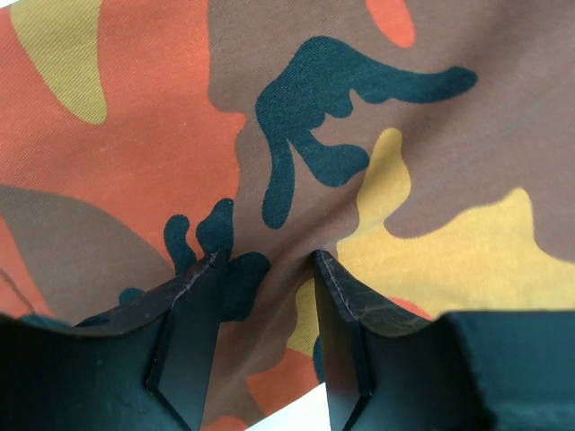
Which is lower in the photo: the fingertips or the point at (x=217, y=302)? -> the point at (x=217, y=302)
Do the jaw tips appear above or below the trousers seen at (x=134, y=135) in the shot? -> below
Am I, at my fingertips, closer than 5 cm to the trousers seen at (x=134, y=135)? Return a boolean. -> false
